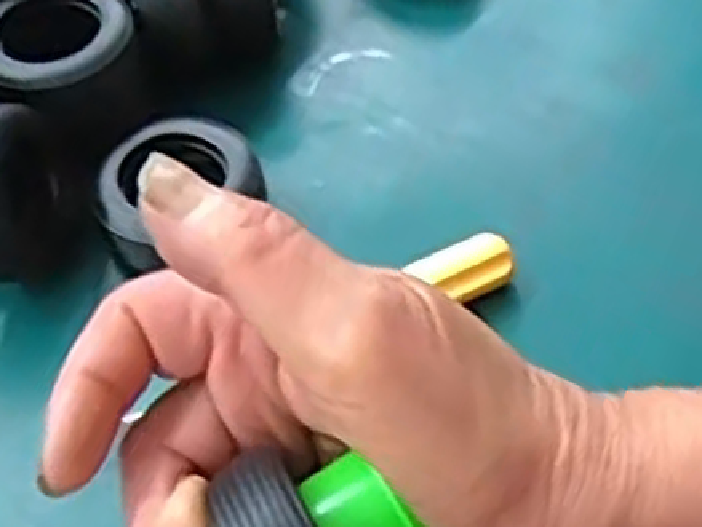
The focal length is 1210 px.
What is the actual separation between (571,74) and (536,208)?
5.8 centimetres

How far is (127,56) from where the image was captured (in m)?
0.379

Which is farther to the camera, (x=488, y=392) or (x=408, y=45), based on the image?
(x=408, y=45)

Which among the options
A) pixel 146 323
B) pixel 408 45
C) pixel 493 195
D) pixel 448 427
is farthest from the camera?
pixel 408 45

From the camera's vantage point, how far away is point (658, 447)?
0.241 meters

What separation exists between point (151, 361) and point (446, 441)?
6.8 centimetres

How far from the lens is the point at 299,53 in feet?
1.378

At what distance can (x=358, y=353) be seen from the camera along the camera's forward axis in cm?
22.2

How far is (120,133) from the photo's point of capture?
382mm

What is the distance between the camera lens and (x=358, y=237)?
0.369 meters

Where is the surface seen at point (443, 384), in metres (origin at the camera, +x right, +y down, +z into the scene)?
(0.017, 0.022, 0.227)

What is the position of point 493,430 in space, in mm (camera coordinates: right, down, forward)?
(27, 31, 230)

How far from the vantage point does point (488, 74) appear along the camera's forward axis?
402 millimetres

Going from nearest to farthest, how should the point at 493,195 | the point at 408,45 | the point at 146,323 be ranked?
the point at 146,323
the point at 493,195
the point at 408,45

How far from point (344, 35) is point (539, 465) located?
227mm

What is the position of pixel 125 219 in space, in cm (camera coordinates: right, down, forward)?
(-6.4, -1.3, 35.0)

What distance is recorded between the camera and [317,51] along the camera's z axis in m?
0.419

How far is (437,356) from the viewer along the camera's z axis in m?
0.228

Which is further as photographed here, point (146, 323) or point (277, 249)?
point (146, 323)

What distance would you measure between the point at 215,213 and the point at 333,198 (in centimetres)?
14.7

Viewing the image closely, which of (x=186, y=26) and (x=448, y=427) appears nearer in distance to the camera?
(x=448, y=427)

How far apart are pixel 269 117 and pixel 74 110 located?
0.064 metres

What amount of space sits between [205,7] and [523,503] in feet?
0.701
